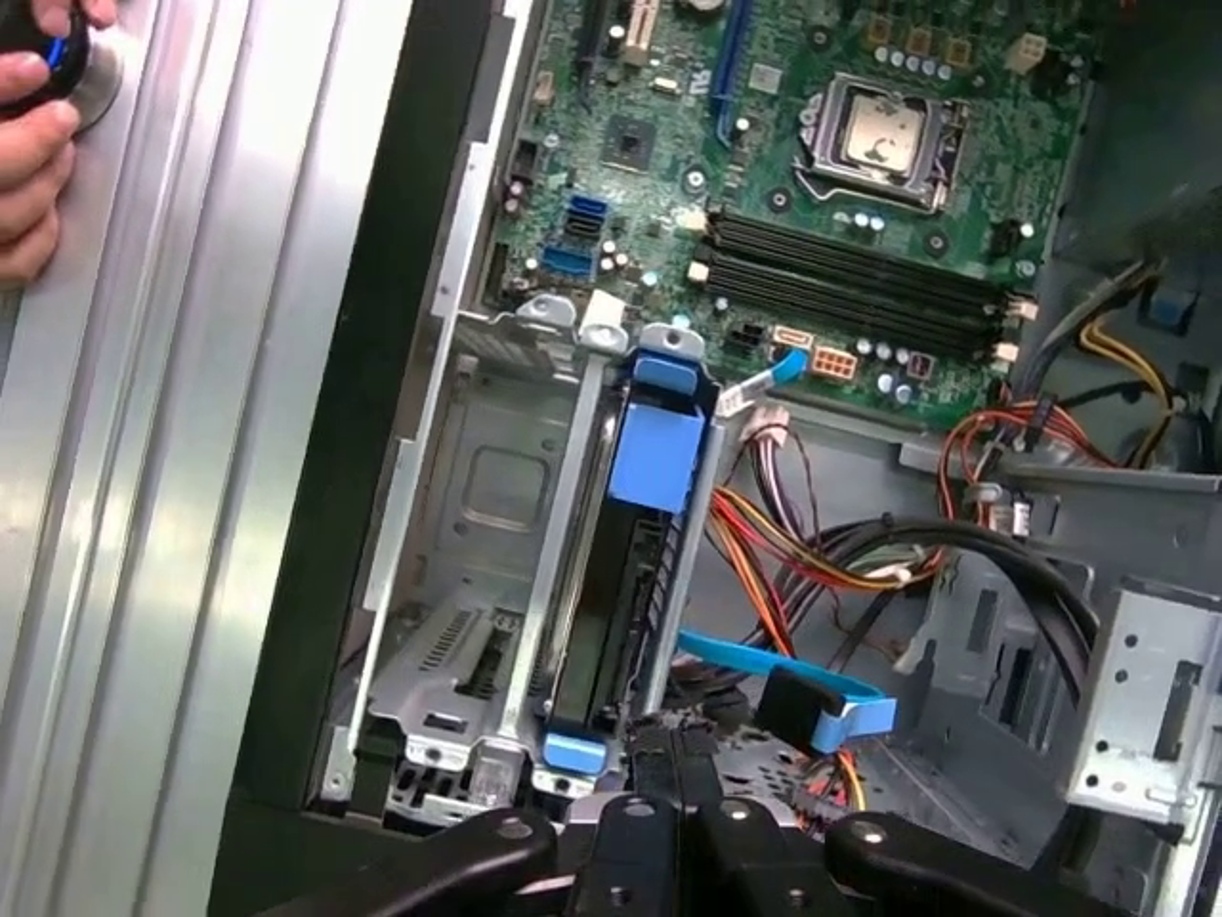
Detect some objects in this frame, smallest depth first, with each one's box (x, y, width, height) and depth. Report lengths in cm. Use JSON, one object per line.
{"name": "multicolored wire bundle", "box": [672, 411, 258, 288], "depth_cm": 29.4}
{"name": "green motherboard", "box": [489, 0, 605, 430], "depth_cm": 34.5}

